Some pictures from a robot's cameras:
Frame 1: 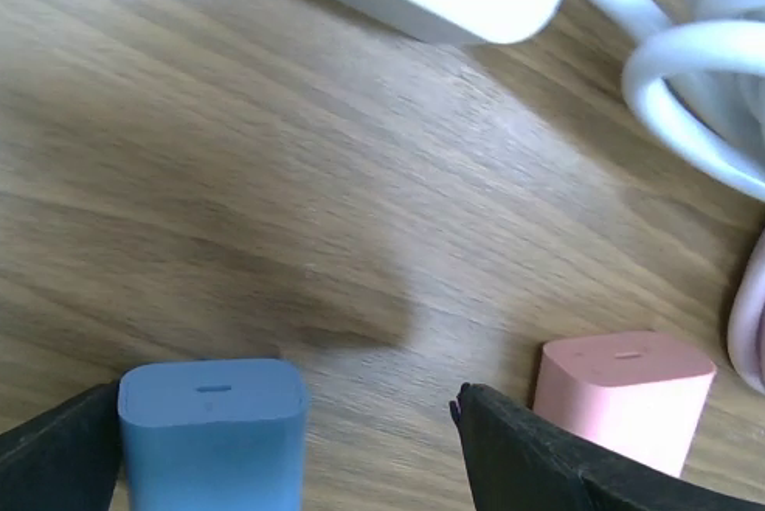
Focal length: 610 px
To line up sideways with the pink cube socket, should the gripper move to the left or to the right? right
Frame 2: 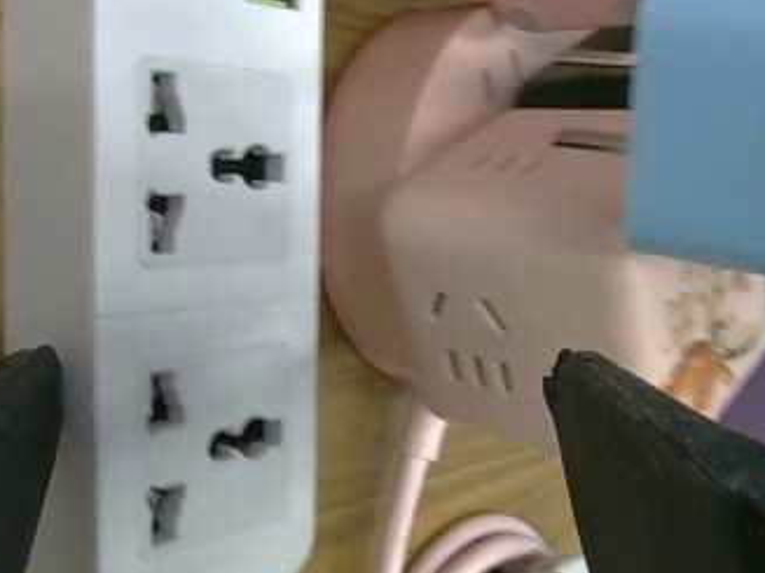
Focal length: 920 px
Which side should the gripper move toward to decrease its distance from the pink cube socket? right
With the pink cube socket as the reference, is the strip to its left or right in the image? left
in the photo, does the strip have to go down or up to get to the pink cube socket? down
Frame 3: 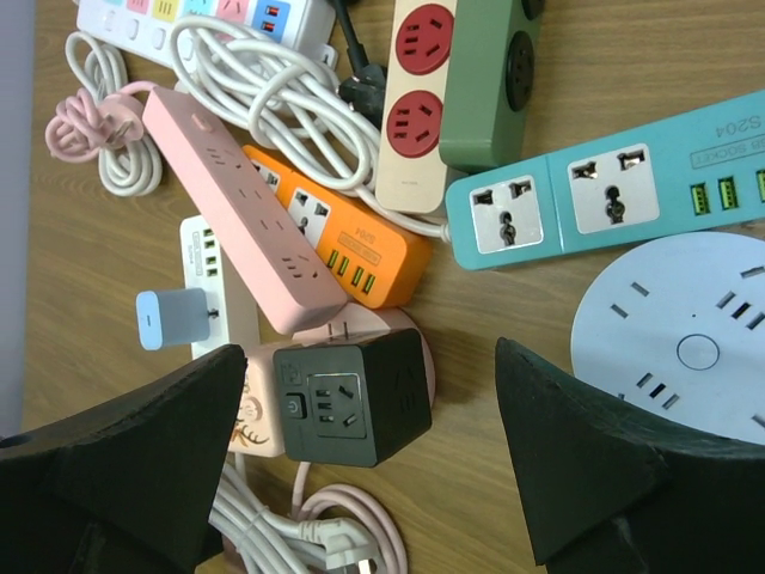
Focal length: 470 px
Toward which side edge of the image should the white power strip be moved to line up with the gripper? right
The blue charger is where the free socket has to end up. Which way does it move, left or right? left
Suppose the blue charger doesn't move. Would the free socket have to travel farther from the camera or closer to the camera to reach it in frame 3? farther
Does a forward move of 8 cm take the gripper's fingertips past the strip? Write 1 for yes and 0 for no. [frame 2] 1
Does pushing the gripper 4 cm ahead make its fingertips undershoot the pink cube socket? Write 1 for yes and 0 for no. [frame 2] 0
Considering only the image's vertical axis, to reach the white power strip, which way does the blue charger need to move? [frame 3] up
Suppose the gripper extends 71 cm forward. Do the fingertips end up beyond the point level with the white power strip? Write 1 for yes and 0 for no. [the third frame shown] 1
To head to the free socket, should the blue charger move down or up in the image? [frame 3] up
